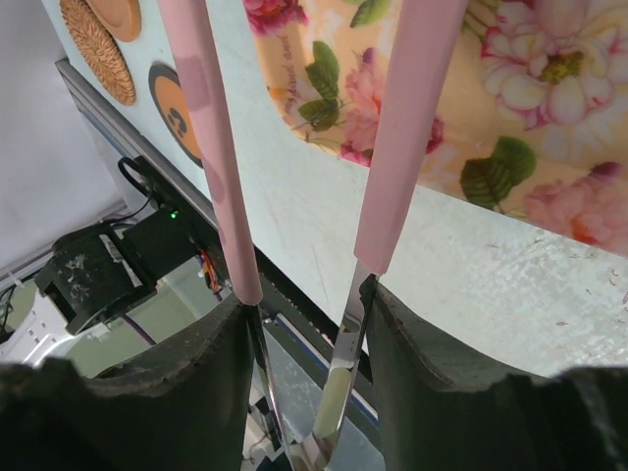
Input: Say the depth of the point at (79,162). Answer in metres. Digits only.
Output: 0.678
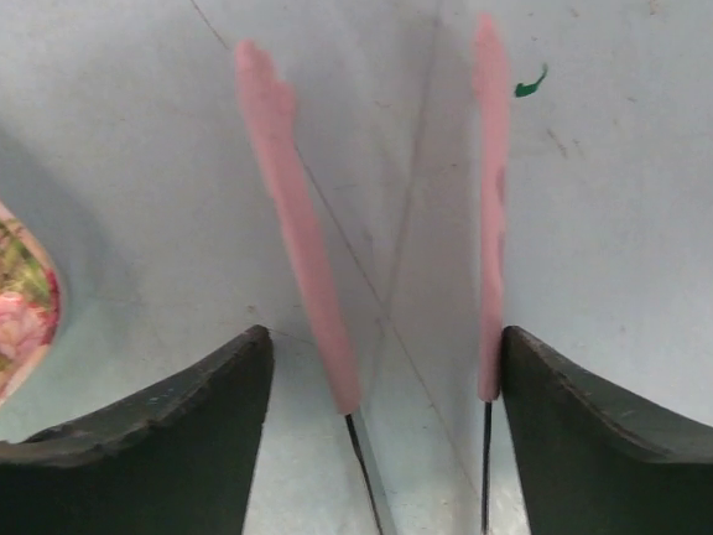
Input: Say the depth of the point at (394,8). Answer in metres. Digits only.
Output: 0.156
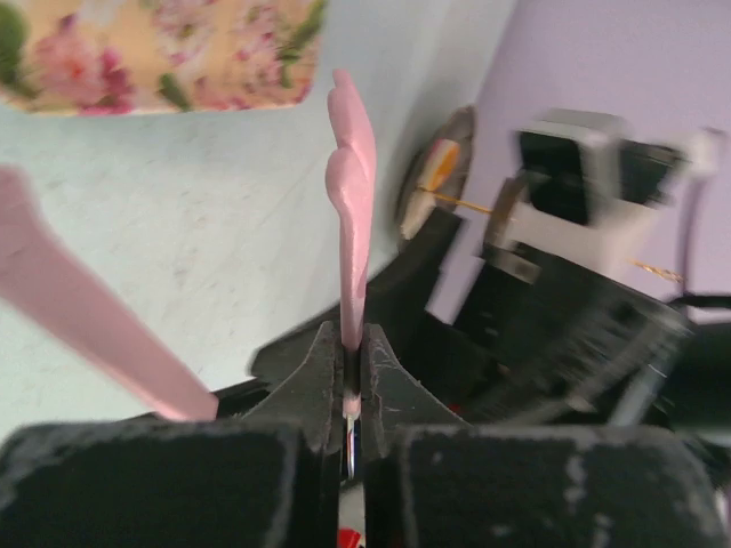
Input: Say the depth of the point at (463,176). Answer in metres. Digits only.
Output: 0.749
